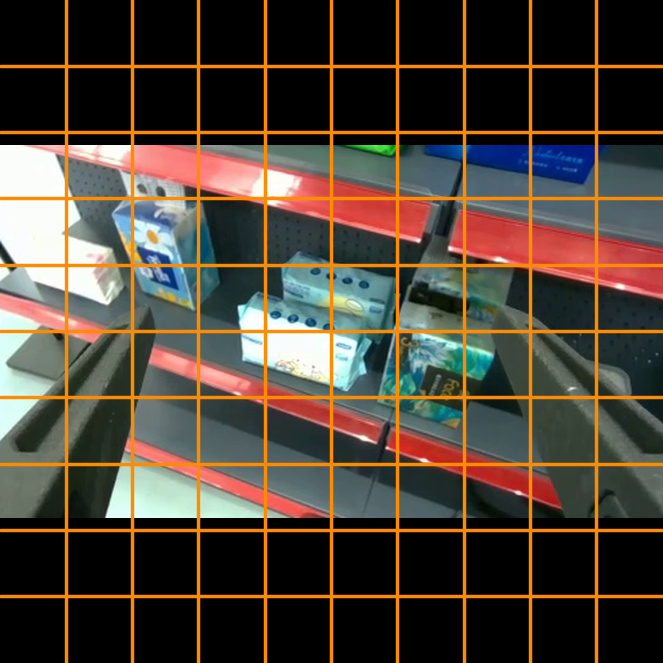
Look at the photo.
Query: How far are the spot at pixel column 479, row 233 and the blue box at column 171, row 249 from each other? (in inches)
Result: 20
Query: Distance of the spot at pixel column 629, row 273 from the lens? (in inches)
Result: 16
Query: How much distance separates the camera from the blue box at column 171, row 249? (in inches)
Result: 29
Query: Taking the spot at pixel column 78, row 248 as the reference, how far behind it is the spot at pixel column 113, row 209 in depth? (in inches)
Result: 6
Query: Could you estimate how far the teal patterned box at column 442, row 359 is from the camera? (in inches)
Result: 24
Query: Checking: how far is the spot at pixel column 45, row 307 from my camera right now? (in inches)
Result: 32
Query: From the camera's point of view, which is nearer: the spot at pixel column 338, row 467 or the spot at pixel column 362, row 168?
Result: spot at pixel column 362, row 168
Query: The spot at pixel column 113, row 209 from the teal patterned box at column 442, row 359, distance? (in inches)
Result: 31
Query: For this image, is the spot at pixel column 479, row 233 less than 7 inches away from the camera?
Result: Nope
